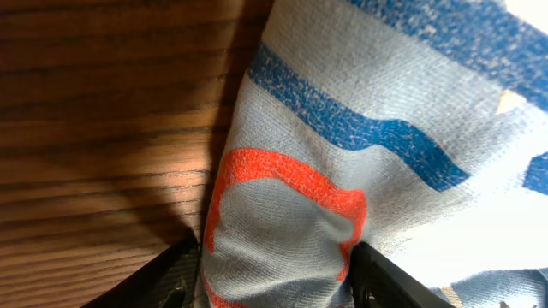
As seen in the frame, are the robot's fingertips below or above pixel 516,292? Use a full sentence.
In the frame, the robot's fingertips are above pixel 516,292.
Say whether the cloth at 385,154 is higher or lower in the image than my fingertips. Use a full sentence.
In the image, the cloth at 385,154 appears higher than the fingertips.
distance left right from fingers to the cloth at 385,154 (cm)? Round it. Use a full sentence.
The lateral move that lines the hand up with the cloth at 385,154 is 3 cm right.
